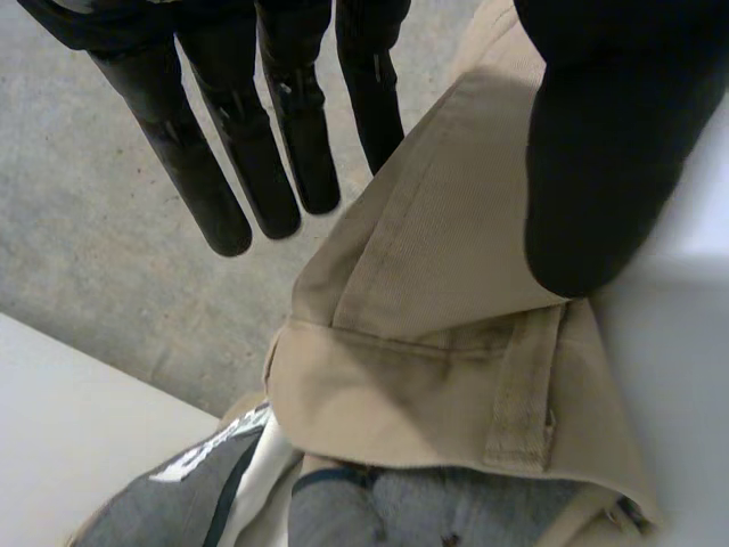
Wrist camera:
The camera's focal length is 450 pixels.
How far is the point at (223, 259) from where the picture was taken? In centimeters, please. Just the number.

43.6

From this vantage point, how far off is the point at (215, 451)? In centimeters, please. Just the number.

17.6

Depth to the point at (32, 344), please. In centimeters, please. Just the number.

37.4

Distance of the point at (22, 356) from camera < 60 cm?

Yes

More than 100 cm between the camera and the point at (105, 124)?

No

